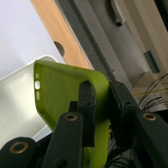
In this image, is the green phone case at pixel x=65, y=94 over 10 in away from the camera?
Nope
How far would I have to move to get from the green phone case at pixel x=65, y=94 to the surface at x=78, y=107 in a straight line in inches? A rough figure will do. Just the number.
4
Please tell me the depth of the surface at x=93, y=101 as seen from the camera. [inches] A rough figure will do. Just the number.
3
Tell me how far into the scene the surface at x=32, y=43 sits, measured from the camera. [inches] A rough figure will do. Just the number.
14
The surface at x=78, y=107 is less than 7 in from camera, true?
Yep
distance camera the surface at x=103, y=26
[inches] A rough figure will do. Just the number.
65
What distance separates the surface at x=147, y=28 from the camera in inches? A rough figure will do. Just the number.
48
